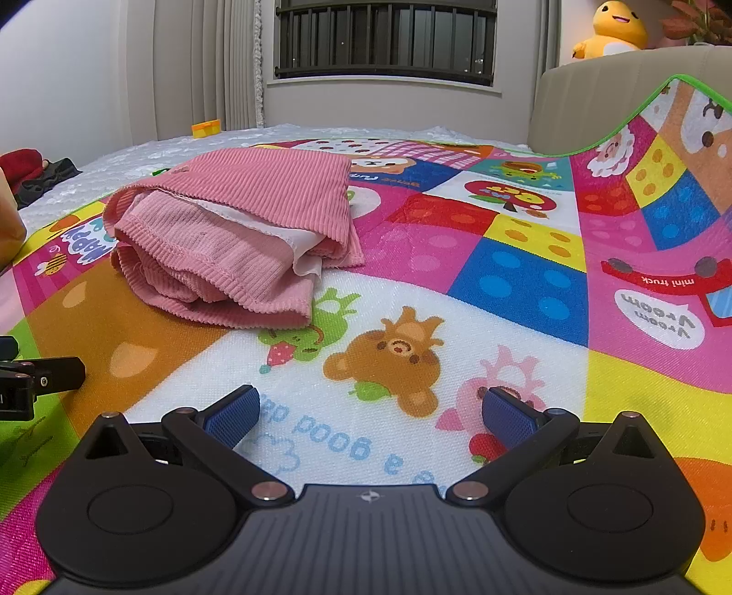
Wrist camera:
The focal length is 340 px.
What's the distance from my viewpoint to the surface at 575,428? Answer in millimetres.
72 mm
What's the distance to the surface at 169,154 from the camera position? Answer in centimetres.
82.1 cm
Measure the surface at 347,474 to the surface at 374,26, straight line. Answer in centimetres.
235.8 cm
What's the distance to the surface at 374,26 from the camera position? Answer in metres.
1.587 m
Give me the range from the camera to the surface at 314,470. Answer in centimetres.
12.0 cm
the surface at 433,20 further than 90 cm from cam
Yep
